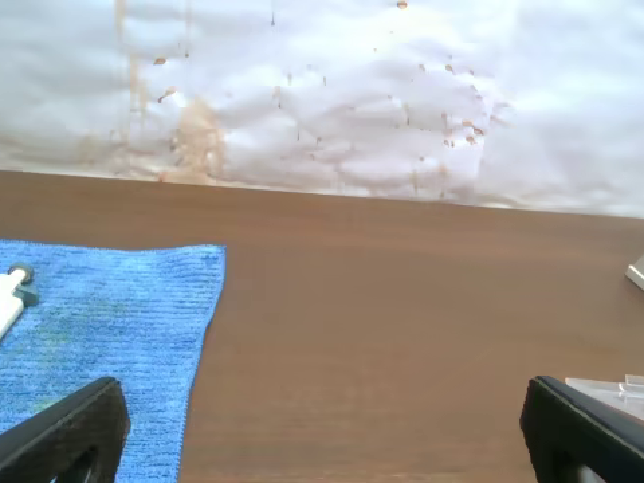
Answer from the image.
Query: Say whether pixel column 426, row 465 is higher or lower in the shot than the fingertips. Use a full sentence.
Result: In the shot, pixel column 426, row 465 appears lower than the fingertips.
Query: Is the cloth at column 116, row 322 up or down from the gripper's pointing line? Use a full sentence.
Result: To aim directly at the cloth at column 116, row 322, the end effector must shift, in its own frame, down.
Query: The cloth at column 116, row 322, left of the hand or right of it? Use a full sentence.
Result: Aligning the TCP with the cloth at column 116, row 322 requires a shift to the left.
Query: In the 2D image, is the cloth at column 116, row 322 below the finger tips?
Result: No.
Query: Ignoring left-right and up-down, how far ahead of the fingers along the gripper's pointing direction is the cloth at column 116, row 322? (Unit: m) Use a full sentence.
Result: For the fingertips to be even with the cloth at column 116, row 322, the arm must advance 0.199 meters.
